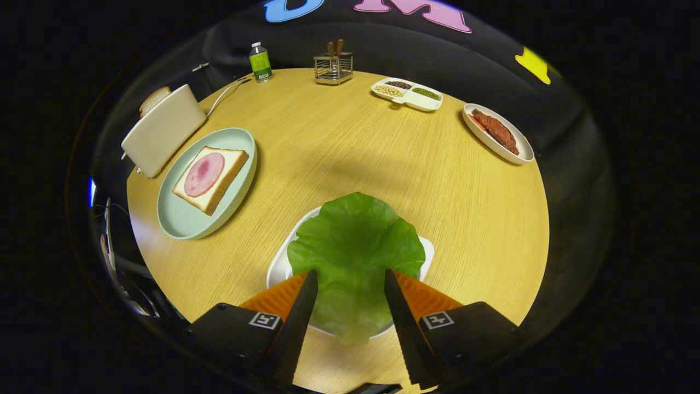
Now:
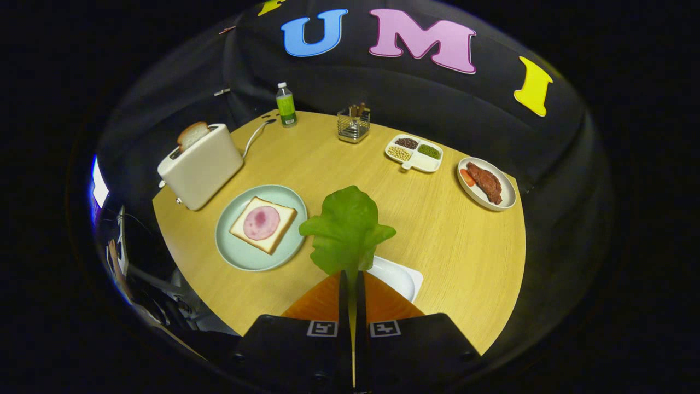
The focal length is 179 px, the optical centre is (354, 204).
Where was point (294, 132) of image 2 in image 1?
[267, 85]
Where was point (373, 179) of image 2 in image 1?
[354, 113]
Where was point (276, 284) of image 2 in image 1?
[215, 257]
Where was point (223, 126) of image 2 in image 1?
[185, 85]
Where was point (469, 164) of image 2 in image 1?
[475, 111]
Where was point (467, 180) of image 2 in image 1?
[476, 124]
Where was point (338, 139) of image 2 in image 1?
[315, 83]
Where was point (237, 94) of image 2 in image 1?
[215, 67]
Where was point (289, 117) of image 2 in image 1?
[263, 72]
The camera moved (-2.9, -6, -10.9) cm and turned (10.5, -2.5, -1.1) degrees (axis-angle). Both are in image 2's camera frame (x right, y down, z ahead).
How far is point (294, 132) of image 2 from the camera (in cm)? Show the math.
Same point in image 1: (267, 85)
Lens distortion: too large to triangulate
Depth ≈ 59.8 cm
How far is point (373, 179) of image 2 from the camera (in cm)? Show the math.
Same point in image 1: (354, 113)
Lens distortion: too large to triangulate
Depth ≈ 42.5 cm
